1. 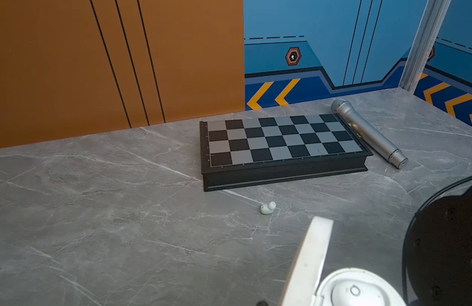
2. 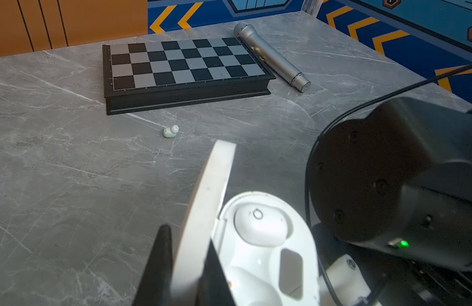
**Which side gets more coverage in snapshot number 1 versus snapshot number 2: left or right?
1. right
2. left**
2.

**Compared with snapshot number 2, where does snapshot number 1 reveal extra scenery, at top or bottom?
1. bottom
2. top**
2.

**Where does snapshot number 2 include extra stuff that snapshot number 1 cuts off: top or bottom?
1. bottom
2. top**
1.

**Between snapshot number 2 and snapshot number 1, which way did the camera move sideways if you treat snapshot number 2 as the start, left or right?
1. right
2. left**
2.

